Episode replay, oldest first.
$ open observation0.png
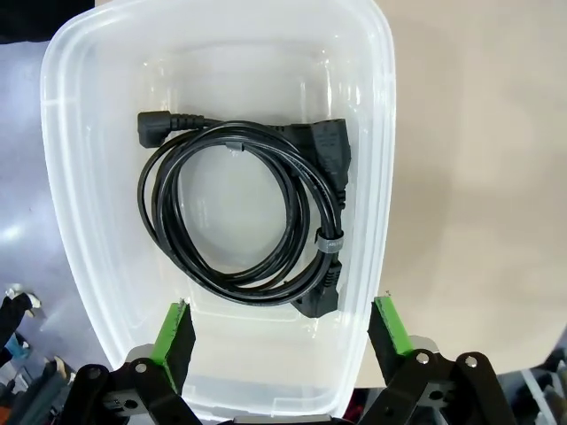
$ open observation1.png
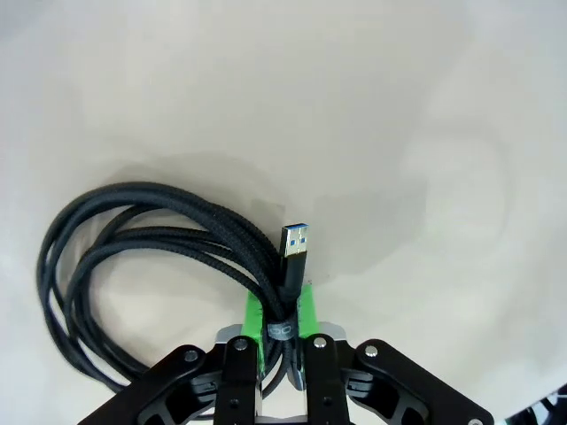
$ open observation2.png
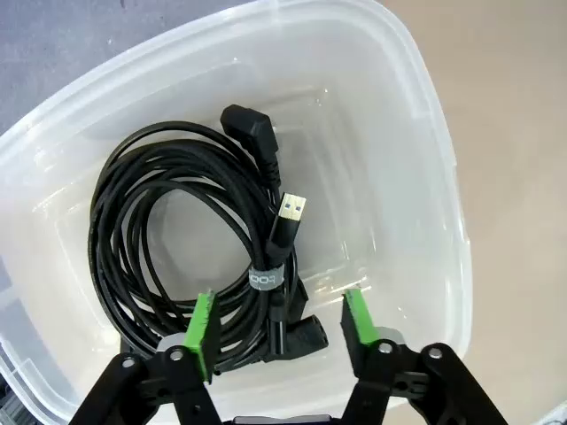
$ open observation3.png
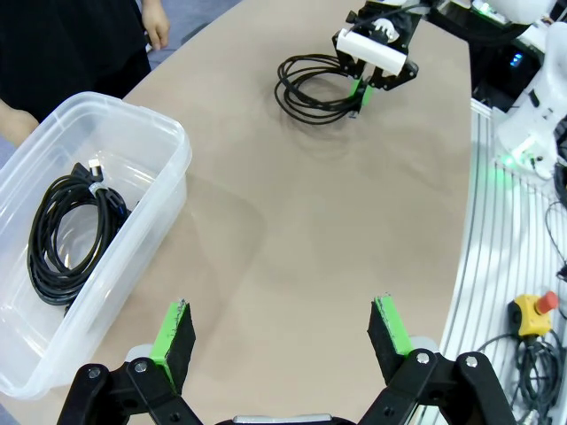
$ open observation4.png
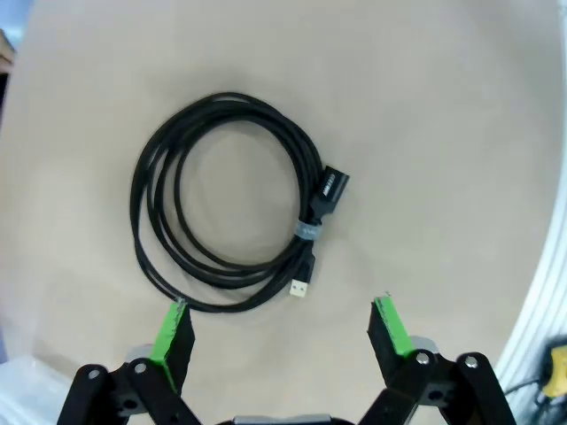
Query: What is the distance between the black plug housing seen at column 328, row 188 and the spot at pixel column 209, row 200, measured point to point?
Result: 4 inches
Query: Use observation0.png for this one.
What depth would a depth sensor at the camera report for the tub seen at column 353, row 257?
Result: 7 inches
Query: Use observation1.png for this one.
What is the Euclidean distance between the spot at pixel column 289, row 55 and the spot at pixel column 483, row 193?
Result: 5 inches
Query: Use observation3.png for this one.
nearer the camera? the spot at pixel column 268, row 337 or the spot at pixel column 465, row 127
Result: the spot at pixel column 268, row 337
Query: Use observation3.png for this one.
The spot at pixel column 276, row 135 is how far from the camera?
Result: 19 inches
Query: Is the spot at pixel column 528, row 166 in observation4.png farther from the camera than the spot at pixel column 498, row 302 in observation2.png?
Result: no
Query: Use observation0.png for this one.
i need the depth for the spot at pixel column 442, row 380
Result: 3 inches
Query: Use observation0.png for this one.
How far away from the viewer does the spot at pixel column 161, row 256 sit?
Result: 12 inches
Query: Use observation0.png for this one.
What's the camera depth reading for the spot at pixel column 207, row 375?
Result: 11 inches
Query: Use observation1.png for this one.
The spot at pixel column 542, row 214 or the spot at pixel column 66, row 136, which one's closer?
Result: the spot at pixel column 66, row 136
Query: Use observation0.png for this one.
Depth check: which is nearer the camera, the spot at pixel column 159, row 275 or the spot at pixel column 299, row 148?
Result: the spot at pixel column 299, row 148
